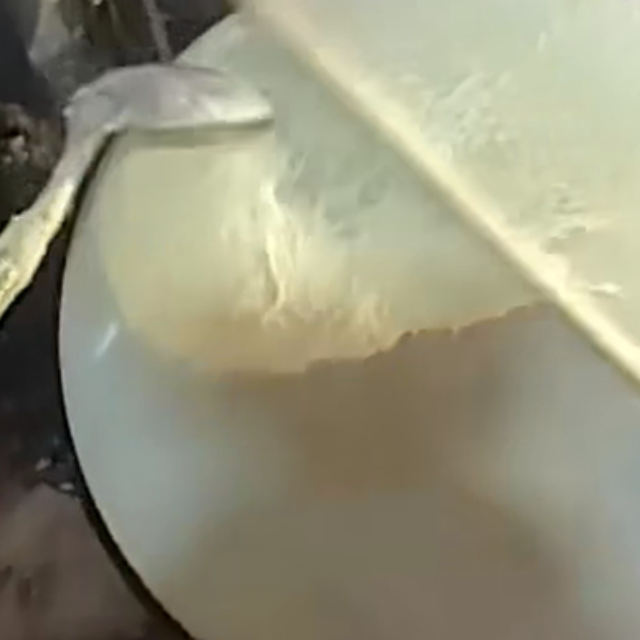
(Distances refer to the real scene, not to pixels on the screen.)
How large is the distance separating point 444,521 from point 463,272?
0.407 feet

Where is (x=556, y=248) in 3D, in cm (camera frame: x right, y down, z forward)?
(11.7, -3.5, 62.0)

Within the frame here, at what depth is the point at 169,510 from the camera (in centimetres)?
60.5

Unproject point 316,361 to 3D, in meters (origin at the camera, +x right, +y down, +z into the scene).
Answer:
(-0.002, 0.020, 0.609)

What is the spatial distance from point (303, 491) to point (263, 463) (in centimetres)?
2.4

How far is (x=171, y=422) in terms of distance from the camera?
0.611m

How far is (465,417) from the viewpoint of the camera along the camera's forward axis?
61.9 cm

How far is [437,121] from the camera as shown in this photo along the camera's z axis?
25.22 inches

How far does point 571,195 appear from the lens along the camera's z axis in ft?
2.062

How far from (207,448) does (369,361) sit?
0.090 metres

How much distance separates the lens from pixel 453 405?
2.025 ft

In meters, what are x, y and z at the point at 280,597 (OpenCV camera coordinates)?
(-0.019, 0.133, 0.598)

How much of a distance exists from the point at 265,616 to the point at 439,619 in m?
0.086

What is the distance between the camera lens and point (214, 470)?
607mm

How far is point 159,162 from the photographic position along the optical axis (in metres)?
0.622

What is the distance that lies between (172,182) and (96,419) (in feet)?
0.400

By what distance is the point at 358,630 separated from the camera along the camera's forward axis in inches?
23.76

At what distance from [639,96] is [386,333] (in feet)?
0.588
